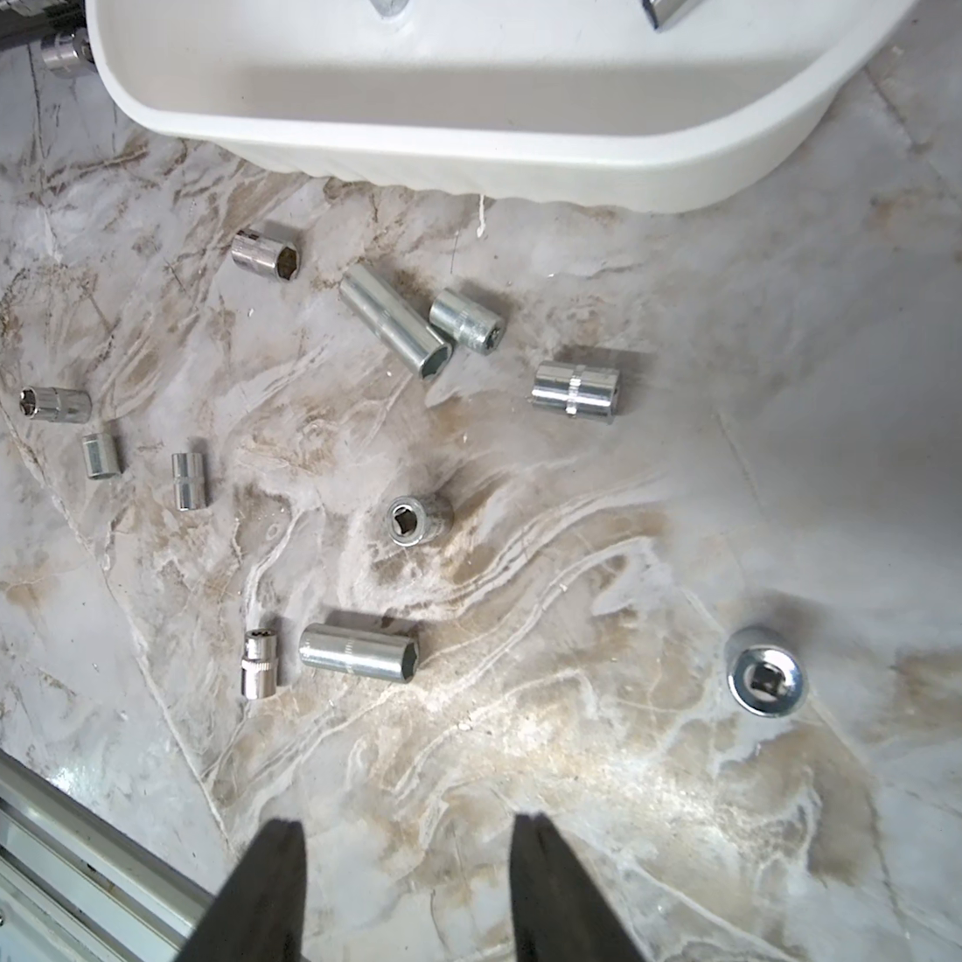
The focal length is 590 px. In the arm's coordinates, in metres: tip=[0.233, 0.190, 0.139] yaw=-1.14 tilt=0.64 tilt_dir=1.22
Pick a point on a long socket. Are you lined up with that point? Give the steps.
Long socket: at (338, 649)
Going straight down, the gripper lands at: (583, 657)
Gap right in the picture ≈ -0.092 m
Gap up in the picture ≈ -0.005 m
Picture right, in the arm's axes = (cos(yaw), sin(yaw)) = (cos(-1.14), sin(-1.14)) = (0.418, -0.909)
Picture up, in the arm's axes = (-sin(yaw), cos(yaw)) = (0.909, 0.418)
Move = gap right × picture right + gap up × picture up = -0.092 × (0.418, -0.909) + (-0.005) × (0.909, 0.418) = (-0.043, 0.082) m
Target = tip + move = (0.233, 0.190) + (-0.043, 0.082) = (0.190, 0.272) m
Distance to move = √((-0.043)² + 0.082²) = 0.093 m
Lined up (within 0.02 m)? 0.093 ≥ 0.02, so no
